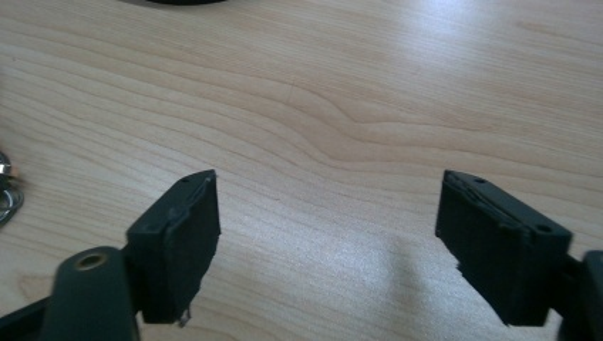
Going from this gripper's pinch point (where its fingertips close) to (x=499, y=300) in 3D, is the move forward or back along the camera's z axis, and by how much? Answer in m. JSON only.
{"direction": "back", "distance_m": 0.042}

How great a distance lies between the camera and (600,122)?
15.0cm

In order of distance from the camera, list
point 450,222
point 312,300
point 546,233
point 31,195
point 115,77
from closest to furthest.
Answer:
1. point 546,233
2. point 450,222
3. point 312,300
4. point 31,195
5. point 115,77

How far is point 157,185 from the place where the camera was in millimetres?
143

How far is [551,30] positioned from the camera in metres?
0.185

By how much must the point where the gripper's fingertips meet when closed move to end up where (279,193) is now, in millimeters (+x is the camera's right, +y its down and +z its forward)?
(-18, 4, 26)

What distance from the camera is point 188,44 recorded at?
0.629 ft

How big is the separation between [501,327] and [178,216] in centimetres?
11.6

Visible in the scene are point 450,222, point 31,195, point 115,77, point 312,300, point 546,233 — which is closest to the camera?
point 546,233

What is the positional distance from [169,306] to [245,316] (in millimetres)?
54

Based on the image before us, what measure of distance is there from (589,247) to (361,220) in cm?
8.9

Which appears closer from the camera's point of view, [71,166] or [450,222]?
[450,222]

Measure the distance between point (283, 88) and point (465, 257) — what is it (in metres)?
0.123

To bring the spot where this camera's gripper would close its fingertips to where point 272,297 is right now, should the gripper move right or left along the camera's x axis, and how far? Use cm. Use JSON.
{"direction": "left", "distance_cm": 2.0}

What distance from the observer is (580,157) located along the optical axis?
141 millimetres

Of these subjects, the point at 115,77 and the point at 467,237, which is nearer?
the point at 467,237

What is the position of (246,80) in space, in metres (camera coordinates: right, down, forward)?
(-0.031, -0.051, 0.174)

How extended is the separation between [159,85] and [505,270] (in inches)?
7.06

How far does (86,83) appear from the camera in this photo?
0.179 meters

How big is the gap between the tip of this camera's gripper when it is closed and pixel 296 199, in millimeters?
27

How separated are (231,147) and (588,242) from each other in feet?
0.514

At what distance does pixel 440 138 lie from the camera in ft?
0.490

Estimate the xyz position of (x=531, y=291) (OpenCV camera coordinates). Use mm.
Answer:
(49, 26, 66)

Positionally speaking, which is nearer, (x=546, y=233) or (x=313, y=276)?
(x=546, y=233)

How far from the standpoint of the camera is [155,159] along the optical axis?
0.150 m

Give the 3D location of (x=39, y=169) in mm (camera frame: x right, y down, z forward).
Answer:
(-128, 0, 150)

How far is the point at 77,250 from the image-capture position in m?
0.129
